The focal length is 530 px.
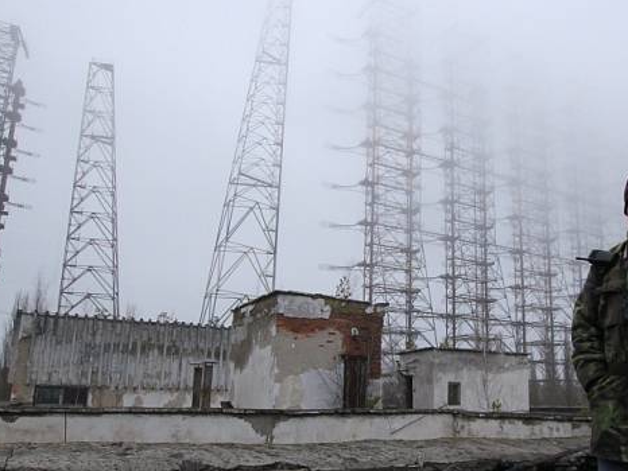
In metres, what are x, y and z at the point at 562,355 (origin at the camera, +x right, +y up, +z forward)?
(18.32, -9.02, 38.56)

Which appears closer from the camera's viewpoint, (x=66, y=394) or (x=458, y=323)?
(x=66, y=394)

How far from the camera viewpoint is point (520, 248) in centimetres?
4203

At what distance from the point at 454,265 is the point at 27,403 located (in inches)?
1074

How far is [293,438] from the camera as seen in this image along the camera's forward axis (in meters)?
7.43

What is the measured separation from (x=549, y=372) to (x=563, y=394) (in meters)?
2.63

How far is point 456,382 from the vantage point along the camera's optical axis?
16.9 m

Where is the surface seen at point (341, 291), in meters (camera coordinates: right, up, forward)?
(0.83, -1.75, 15.92)

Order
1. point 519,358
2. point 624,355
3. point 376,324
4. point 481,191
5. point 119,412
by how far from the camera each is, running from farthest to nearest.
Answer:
point 481,191 → point 519,358 → point 376,324 → point 119,412 → point 624,355

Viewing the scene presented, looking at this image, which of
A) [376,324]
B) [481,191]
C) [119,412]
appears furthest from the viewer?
[481,191]

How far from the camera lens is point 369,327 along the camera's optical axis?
46.3 ft

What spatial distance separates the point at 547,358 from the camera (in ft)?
121

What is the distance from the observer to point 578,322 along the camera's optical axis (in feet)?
8.49

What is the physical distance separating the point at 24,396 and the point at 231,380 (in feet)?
21.3

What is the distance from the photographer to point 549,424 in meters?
8.38

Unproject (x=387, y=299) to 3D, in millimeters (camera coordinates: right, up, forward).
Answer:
(4422, -3973, 31751)

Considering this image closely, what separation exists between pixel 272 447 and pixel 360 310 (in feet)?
37.6

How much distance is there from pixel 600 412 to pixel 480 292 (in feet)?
115

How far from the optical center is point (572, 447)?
321 centimetres

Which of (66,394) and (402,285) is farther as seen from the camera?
(402,285)

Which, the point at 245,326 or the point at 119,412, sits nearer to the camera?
the point at 119,412

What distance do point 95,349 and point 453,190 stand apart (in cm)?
2814

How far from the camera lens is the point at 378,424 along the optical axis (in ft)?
26.4
